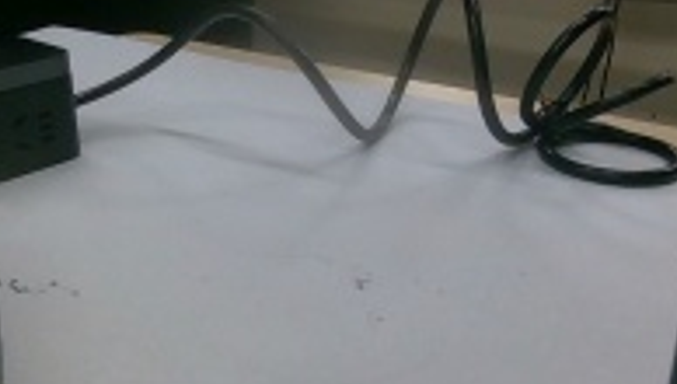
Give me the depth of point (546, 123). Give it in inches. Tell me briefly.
16.4 inches, roughly.
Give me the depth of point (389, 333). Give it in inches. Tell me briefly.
10.2 inches, roughly.
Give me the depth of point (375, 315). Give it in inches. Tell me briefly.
10.6 inches, roughly.
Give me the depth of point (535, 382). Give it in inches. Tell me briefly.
9.4 inches, roughly.
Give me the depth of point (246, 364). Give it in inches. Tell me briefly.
9.5 inches, roughly.
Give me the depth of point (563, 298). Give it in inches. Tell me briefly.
11.2 inches, roughly.
